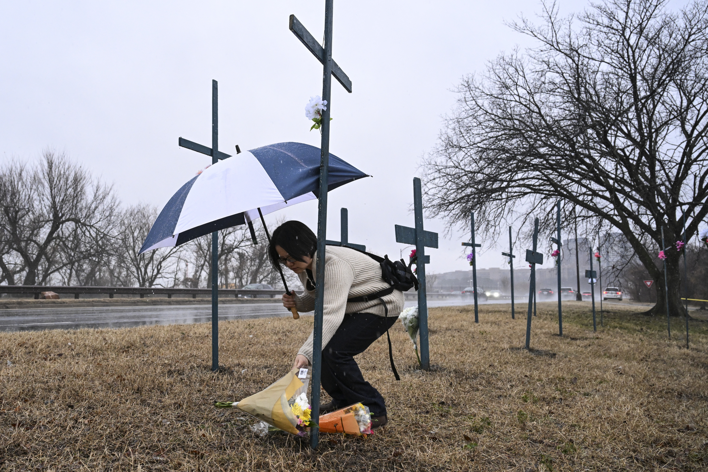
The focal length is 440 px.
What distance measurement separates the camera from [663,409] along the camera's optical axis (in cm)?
391

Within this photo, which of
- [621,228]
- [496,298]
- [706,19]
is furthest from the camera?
[496,298]

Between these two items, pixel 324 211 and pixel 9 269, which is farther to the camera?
pixel 9 269

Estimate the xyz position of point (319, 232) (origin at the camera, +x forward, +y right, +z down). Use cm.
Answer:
(254, -20, -2)

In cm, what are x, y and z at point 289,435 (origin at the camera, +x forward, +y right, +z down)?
(281, -41, 128)

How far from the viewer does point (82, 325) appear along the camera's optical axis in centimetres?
970

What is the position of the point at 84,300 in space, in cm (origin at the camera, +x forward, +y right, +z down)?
(1770, -1090, 260)

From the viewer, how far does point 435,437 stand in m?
3.02

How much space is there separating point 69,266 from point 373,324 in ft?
90.3

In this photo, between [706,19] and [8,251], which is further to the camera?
[8,251]

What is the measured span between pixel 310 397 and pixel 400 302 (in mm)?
867

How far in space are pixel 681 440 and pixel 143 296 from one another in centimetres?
2307

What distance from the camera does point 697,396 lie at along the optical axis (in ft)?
14.9

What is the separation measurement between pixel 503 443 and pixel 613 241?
15386mm

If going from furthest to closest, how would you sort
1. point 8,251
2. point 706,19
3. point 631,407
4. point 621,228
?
point 8,251, point 621,228, point 706,19, point 631,407

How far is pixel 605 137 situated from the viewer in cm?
1310

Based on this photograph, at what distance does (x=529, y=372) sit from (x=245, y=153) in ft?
13.7

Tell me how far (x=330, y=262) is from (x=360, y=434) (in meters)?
1.15

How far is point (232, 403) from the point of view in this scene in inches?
129

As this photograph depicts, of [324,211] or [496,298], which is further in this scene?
[496,298]

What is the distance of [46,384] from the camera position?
3.62 metres

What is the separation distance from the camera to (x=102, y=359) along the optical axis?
4.75 m

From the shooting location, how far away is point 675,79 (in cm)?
1298
